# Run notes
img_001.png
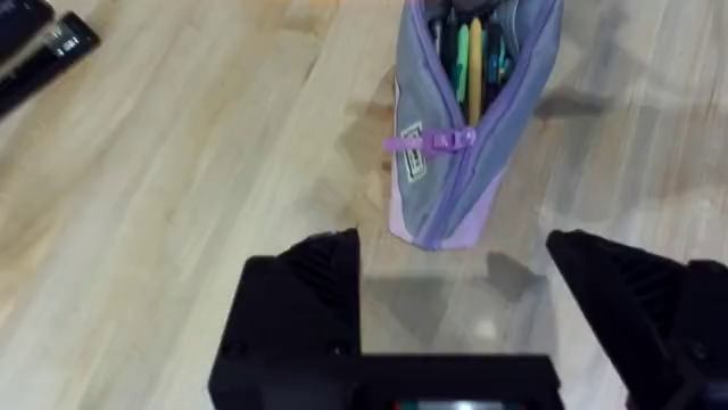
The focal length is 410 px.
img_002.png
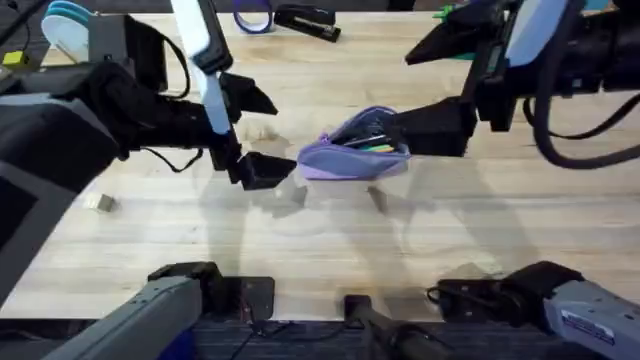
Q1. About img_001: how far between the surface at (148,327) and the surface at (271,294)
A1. I'd say 231 millimetres.

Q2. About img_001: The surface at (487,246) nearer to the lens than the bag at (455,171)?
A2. nope

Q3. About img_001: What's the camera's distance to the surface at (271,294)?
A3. Estimated at 143 millimetres.

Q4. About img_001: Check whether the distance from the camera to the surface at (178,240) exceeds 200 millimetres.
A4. yep

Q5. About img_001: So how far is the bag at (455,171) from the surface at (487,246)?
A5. ~97 millimetres

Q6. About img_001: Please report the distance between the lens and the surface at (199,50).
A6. 388 millimetres, roughly.

